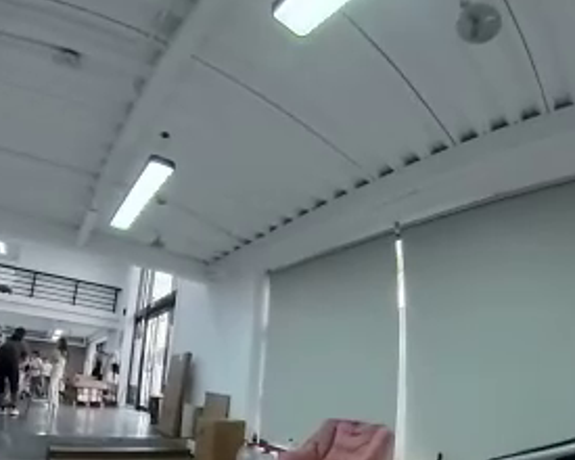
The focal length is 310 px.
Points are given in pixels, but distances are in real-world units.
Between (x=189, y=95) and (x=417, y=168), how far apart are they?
5.768ft

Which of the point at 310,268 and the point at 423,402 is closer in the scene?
the point at 423,402

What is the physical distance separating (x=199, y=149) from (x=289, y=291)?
1844 millimetres

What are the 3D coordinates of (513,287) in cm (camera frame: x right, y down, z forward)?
(160.3, 28.7, 207.9)

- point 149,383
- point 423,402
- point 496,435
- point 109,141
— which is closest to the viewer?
point 496,435

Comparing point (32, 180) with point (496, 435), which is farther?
point (32, 180)

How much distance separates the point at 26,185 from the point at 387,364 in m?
3.767

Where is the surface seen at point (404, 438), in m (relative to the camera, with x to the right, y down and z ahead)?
(0.978, 1.507, 2.047)

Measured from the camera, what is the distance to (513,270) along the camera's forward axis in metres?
2.131

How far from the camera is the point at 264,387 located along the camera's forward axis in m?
3.255

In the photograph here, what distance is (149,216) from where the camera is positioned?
3405mm

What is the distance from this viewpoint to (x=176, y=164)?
106.47 inches

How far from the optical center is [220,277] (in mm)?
4433

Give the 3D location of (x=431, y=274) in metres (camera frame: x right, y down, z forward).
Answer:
(1.172, 0.307, 2.549)

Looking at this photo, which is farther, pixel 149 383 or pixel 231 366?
pixel 149 383

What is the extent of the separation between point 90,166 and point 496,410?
368.1 cm

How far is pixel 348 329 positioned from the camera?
2.866 m

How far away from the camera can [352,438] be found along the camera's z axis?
2138 millimetres

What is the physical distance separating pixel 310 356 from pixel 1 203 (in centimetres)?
378.9

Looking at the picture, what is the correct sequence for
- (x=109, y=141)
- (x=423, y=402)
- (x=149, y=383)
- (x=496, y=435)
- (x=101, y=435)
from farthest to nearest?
(x=149, y=383), (x=101, y=435), (x=109, y=141), (x=423, y=402), (x=496, y=435)

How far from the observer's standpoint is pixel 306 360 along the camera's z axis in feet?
9.936

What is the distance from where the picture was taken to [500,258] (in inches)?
87.79

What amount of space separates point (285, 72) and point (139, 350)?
174.45 inches
